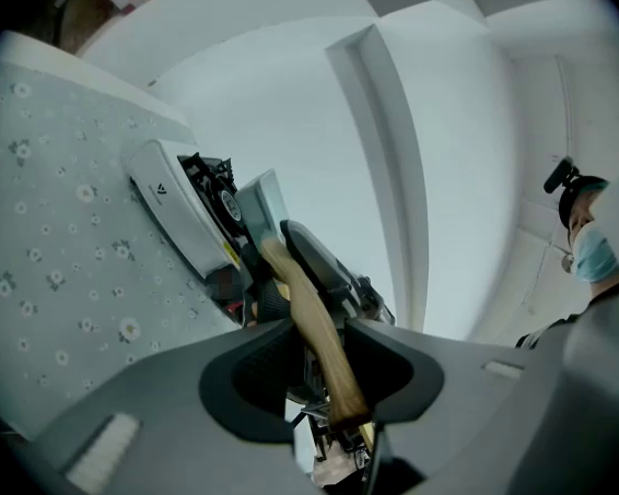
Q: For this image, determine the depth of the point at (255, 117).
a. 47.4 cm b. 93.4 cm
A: a.
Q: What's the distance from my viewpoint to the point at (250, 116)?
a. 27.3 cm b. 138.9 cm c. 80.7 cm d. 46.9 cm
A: d.
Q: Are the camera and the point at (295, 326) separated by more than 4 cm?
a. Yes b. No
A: a.
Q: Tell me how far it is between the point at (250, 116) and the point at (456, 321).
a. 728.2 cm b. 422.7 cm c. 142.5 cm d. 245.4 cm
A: d.
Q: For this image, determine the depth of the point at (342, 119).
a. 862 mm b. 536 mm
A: b.
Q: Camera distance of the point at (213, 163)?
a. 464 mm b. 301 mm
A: b.
